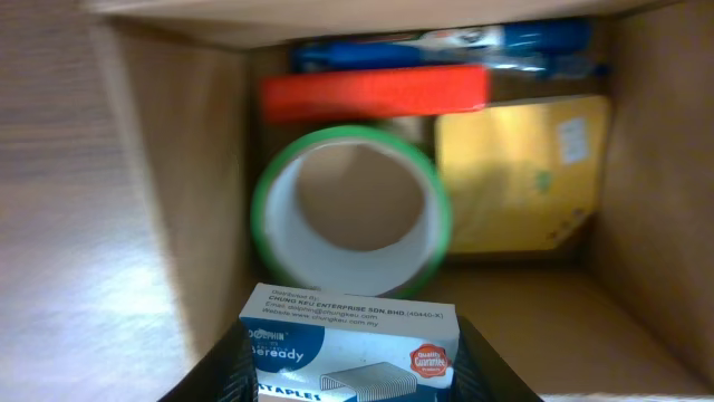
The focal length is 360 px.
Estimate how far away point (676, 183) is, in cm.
13.7
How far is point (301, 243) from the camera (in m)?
0.200
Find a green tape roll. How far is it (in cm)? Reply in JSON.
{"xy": [391, 271], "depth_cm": 19.3}
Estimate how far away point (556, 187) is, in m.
0.185
